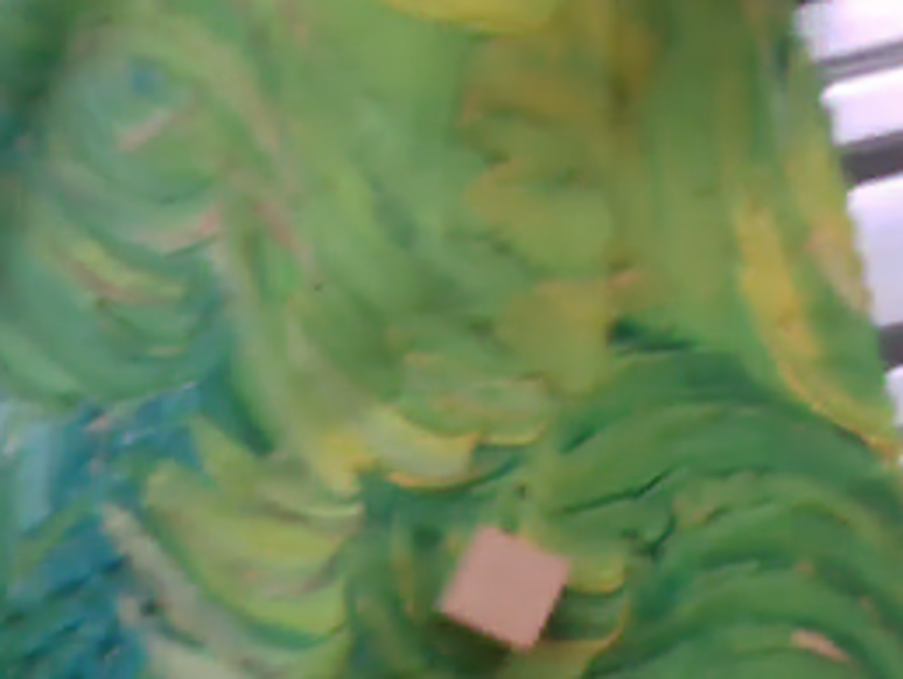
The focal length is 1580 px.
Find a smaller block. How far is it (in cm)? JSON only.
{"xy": [505, 586], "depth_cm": 32.4}
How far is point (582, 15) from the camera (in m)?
0.340
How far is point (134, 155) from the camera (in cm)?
33.7
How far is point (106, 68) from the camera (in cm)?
33.5
